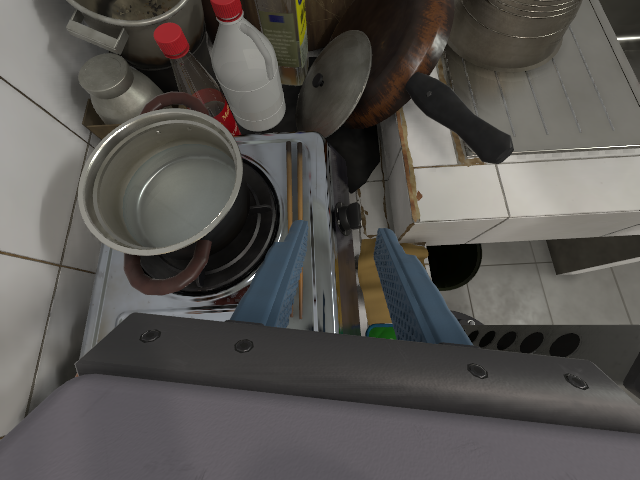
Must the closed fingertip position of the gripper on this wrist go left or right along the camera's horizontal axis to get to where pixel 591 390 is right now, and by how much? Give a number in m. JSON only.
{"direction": "right", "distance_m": 0.049}

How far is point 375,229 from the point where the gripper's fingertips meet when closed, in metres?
0.31

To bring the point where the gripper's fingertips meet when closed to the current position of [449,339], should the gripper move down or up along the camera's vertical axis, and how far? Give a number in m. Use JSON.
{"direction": "down", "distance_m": 0.034}

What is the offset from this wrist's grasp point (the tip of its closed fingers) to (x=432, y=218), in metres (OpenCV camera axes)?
(0.143, -0.030, 0.185)

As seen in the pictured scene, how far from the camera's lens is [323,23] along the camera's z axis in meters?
0.58

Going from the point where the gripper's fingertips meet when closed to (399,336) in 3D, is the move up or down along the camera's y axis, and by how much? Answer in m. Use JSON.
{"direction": "down", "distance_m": 0.044}

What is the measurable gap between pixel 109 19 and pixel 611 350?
2.742ft

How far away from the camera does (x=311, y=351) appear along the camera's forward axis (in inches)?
2.77

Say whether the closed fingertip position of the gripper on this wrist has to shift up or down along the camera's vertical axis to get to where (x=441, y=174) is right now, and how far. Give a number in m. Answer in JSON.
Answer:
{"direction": "up", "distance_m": 0.097}

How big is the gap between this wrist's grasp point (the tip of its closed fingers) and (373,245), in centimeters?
28.9

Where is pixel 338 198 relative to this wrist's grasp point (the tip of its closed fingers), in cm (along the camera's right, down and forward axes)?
(1.4, -6.7, 24.7)

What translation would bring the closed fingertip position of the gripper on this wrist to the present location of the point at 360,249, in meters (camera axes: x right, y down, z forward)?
(0.056, 0.017, 0.284)

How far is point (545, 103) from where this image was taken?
1.451 ft

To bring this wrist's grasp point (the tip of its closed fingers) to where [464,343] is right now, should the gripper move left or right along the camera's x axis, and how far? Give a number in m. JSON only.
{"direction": "right", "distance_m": 0.033}

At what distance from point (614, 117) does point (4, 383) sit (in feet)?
2.93

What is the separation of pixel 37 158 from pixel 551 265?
1.57 metres

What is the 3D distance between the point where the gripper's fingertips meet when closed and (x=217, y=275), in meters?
0.24

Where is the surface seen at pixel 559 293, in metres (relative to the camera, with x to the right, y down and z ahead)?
(0.969, 0.216, 1.126)

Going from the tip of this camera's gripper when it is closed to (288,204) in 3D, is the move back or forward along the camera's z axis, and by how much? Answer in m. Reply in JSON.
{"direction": "forward", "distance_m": 0.203}

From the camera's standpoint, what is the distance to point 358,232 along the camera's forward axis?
500 mm
